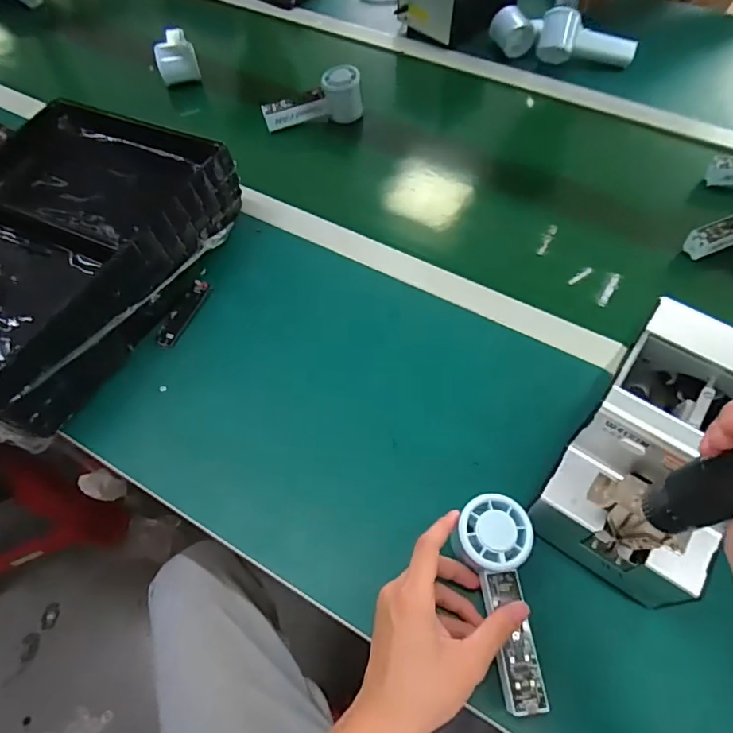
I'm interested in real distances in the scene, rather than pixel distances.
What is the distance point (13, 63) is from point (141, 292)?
3.362 ft

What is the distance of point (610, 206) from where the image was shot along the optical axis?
0.678m

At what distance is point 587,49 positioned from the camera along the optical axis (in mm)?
803

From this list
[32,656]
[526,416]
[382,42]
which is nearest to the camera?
[526,416]

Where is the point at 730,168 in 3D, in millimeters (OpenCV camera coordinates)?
(474, -258, 663)

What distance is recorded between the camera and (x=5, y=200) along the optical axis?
1.971 ft

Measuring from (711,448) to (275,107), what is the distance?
718 mm

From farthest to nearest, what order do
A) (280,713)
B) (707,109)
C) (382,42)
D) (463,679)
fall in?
(382,42), (707,109), (280,713), (463,679)

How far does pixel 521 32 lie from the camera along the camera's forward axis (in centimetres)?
82.4

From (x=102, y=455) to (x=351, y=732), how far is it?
325 millimetres

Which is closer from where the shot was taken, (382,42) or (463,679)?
(463,679)

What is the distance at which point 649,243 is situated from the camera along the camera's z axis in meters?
0.639

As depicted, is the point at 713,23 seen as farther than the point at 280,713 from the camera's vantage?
Yes

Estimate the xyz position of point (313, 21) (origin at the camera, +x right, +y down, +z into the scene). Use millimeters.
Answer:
(-99, -646, 953)

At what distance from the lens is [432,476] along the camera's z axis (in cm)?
49.7

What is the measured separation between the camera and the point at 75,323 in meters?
0.487

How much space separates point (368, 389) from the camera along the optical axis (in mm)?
556

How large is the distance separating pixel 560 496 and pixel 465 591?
4.46 inches

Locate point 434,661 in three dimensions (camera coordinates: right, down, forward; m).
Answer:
(0.047, 0.206, 0.355)

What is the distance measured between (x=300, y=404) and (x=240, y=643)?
28.7 cm

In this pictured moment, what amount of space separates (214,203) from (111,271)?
16.1 cm

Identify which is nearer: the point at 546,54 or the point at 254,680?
the point at 254,680

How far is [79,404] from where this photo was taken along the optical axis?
52.5cm
